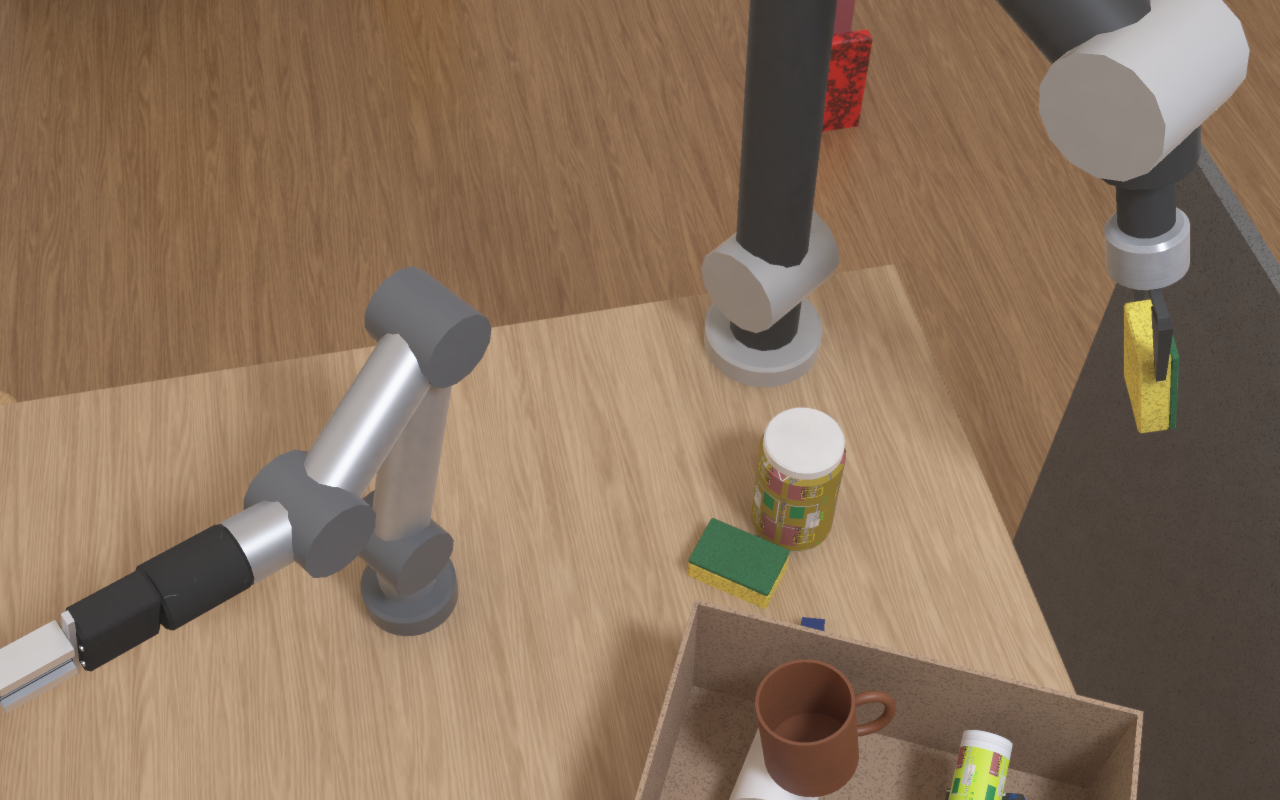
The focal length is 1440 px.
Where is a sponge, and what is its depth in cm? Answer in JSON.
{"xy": [1141, 372], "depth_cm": 121.9}
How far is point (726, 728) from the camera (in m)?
1.412
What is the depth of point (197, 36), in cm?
336.7
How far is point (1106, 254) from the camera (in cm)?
117.9
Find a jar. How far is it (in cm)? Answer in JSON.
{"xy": [798, 478], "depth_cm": 142.3}
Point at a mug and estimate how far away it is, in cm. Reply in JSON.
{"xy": [813, 715], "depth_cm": 133.2}
